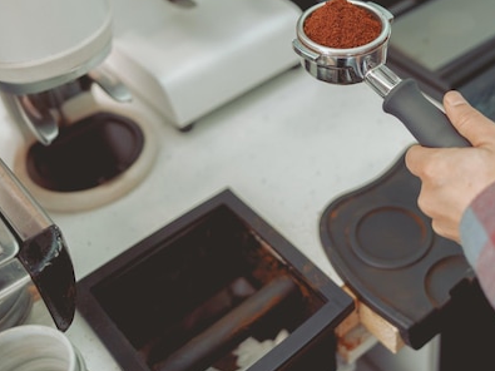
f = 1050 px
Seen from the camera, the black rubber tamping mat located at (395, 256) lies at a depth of 866 mm.
